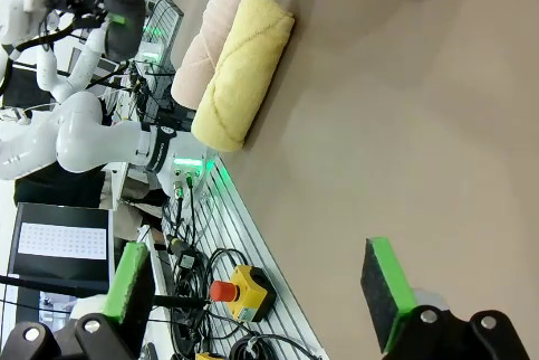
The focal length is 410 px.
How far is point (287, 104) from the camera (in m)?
0.509
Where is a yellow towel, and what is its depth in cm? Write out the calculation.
Location: (233, 97)
Edge pixels: (213, 148), (273, 0)
Apparent span = sqrt((273 - 213)^2 + (148 - 0)^2) = 160 px
Physical span: about 21.8 cm
Depth = focal length * physical span / apparent span = 410 * 21.8 / 160 = 55.9 cm
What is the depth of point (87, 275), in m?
1.185
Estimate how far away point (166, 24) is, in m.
2.230
